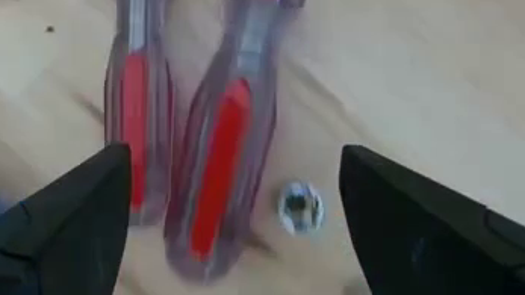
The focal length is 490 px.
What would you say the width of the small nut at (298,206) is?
0.016 meters
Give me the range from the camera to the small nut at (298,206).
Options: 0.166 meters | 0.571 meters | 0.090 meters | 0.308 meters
0.166 meters
